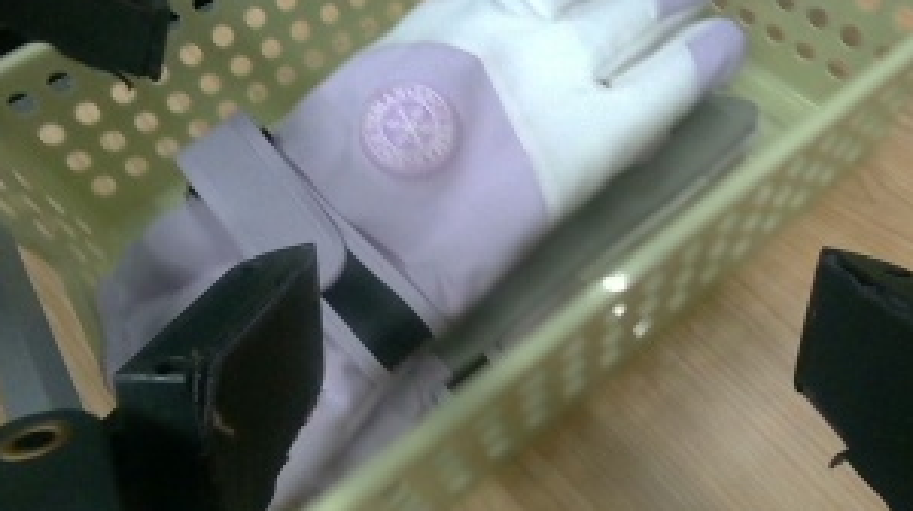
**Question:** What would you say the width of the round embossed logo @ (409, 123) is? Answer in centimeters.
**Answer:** About 2.9 cm.

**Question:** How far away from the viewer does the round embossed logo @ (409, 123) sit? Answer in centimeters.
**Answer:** Looks like 20.2 cm.

